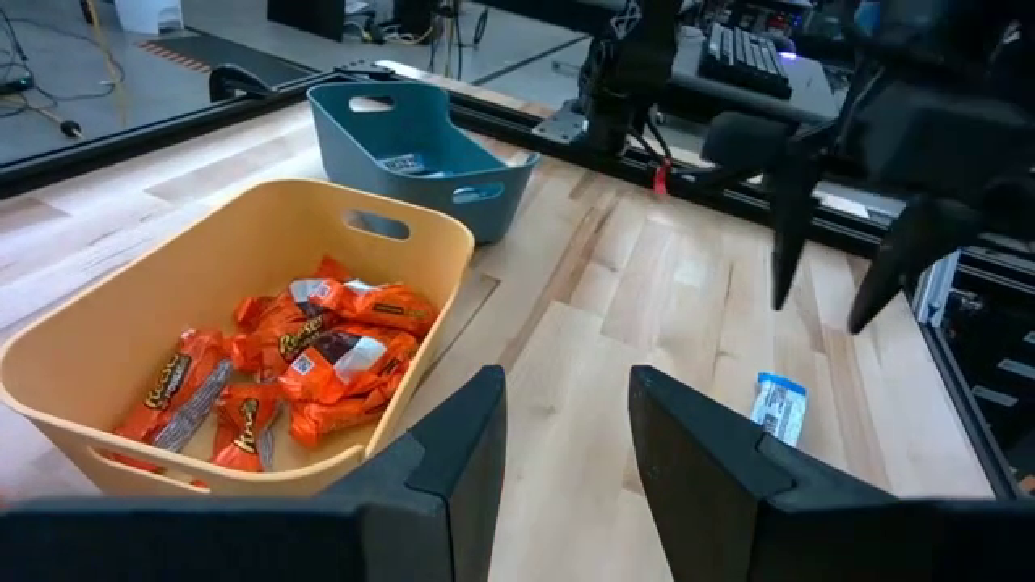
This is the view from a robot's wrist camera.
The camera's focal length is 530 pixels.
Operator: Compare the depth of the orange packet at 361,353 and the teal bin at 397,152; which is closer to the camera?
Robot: the orange packet
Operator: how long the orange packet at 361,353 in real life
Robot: approximately 7.2 centimeters
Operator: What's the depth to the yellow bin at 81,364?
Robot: approximately 22.4 centimeters
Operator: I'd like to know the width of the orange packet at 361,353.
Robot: approximately 3.7 centimeters
